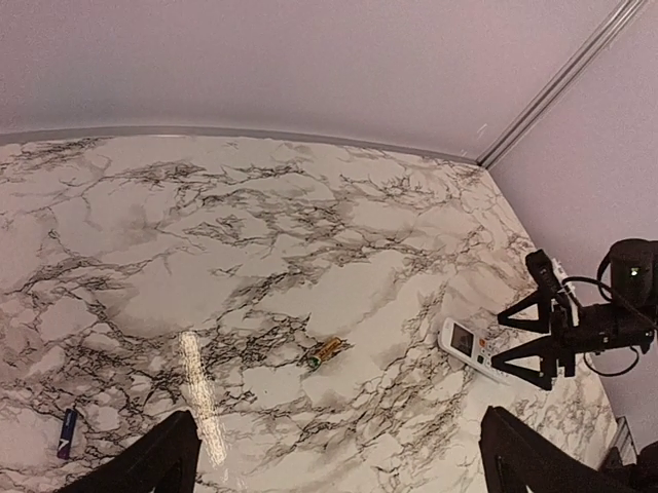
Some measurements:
Prompt: For a robot that picked up the dark blue battery at (72, 415), which way would it carry it to reach the remote at (460, 341), left or right in the frame?
A) left
B) right
Response: B

Prompt: Seen from the camera, does the remote at (460, 341) appear farther or closer than the dark blue battery at (72, 415)?
A) closer
B) farther
Response: B

Prompt: I need the gripper to get closer to the dark blue battery at (72, 415). In the image, should it go down or up?
A) down
B) up
Response: A

